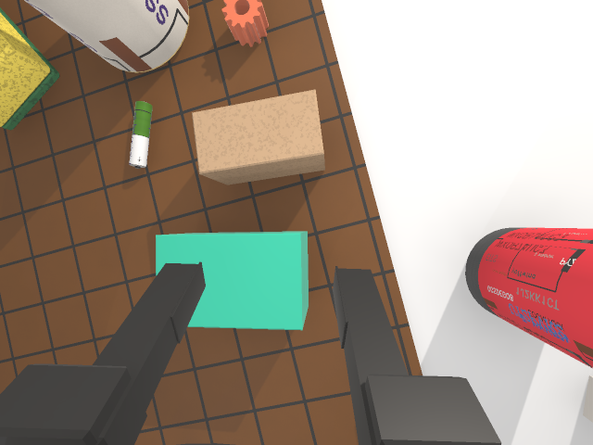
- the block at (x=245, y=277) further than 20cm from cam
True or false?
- False.
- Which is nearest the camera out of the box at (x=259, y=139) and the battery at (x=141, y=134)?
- The box.
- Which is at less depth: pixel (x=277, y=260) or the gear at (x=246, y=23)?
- Pixel (x=277, y=260).
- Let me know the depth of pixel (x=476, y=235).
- About 17.1cm.
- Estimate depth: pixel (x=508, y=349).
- About 16.9cm.
